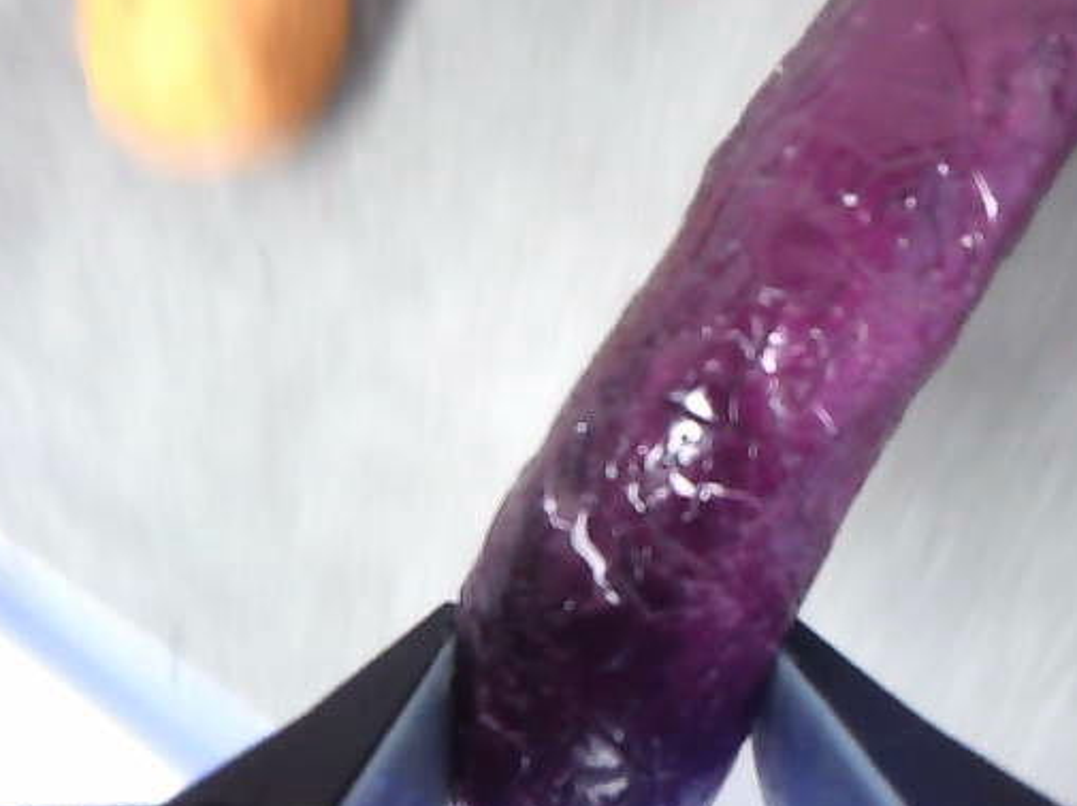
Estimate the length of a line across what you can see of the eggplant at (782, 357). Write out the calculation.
Physical size: about 3.0 cm
Opposite edges: (649, 279), (897, 424)
Size in the image = sqrt((897 - 649)^2 + (424 - 279)^2) = 287 px
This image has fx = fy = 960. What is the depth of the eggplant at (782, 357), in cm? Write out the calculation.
Depth = focal length * physical size / size in the image = 960 * 3.0 / 287 = 10.0 cm
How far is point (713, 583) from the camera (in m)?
0.095
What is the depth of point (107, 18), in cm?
23.8
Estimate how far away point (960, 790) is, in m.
0.075
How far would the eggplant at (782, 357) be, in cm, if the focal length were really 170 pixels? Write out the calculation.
Depth = focal length * physical size / size in the image = 170 * 3.0 / 287 = 1.8 cm
